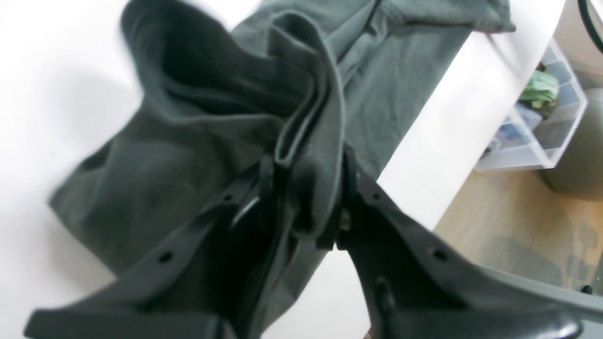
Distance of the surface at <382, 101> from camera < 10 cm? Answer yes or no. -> no
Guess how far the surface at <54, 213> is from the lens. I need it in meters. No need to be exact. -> about 0.16 m
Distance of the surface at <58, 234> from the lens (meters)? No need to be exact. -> about 0.16 m
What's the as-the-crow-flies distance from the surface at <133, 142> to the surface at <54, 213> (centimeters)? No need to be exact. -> about 6 cm
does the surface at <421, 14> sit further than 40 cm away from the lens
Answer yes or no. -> no
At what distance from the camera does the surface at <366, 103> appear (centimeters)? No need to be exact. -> about 23 cm
